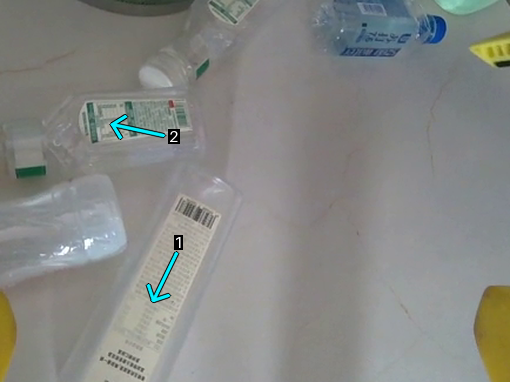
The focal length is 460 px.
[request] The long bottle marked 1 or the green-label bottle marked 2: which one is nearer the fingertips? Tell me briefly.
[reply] The nearer one: the long bottle.
